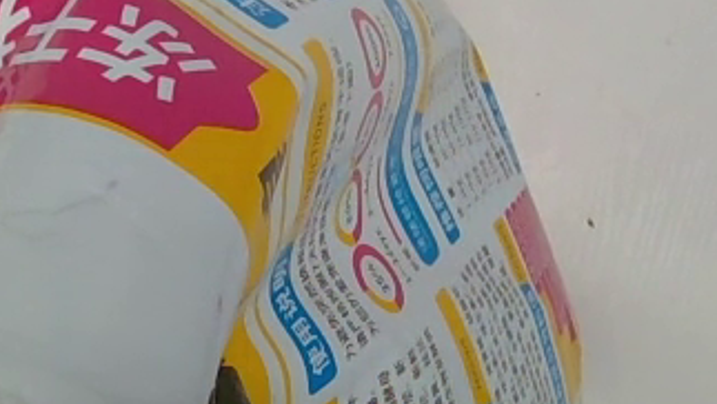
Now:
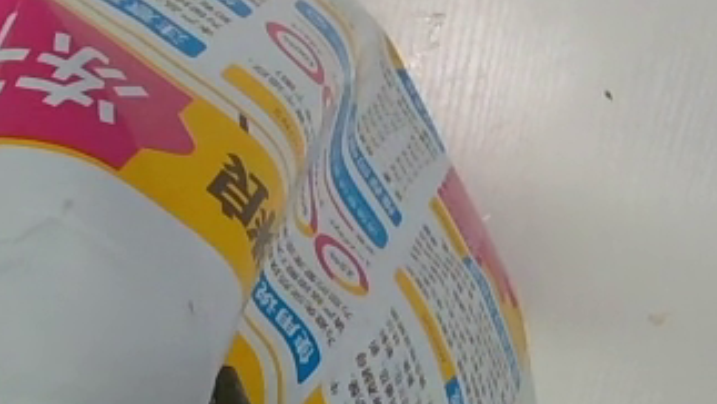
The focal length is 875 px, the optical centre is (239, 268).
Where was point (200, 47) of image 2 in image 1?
moved
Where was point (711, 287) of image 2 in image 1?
out of view
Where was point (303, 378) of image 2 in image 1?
moved
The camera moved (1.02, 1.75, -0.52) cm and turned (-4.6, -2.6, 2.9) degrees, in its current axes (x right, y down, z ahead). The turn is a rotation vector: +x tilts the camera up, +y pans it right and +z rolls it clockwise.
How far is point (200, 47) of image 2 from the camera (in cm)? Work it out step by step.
Match in image 1: it moved, so can't triangulate
Estimated depth: about 17.4 cm
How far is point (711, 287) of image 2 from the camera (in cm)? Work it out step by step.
Match in image 1: out of view, so can't triangulate
Estimated depth: about 42.2 cm
